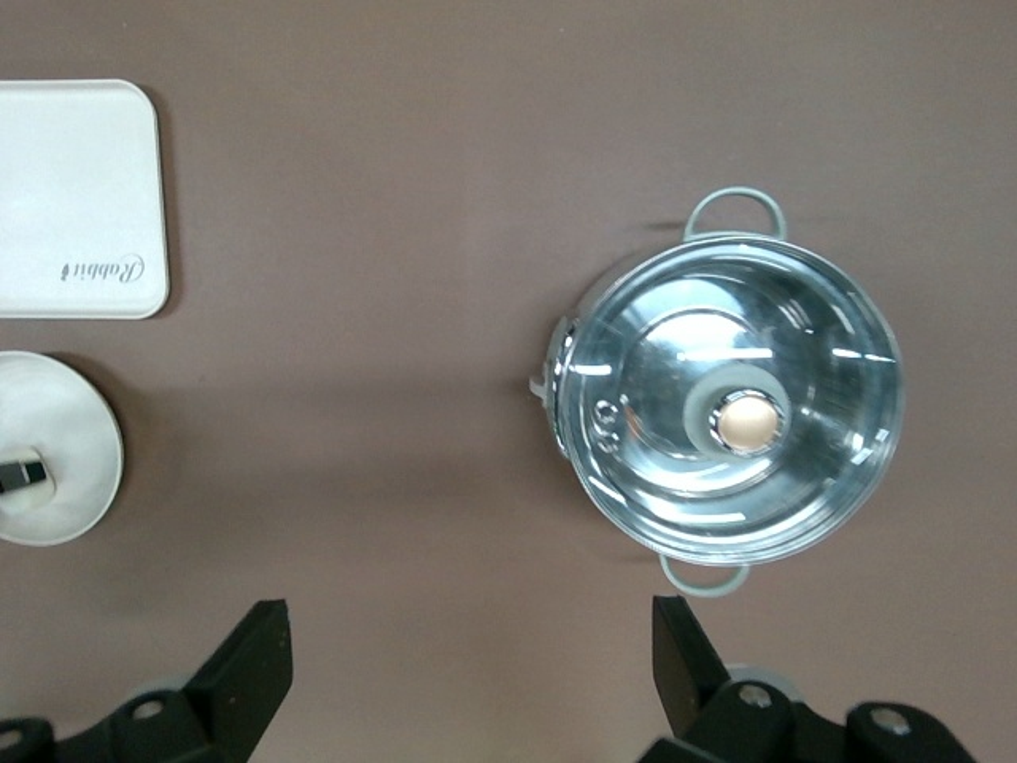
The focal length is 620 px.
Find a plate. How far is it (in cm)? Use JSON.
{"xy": [56, 469], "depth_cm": 62.8}
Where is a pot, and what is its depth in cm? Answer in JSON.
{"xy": [726, 418], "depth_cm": 39.7}
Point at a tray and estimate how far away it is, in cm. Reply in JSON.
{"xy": [80, 197], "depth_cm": 58.5}
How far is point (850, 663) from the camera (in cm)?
60.2
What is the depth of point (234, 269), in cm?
58.9
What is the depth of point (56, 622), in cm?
66.4
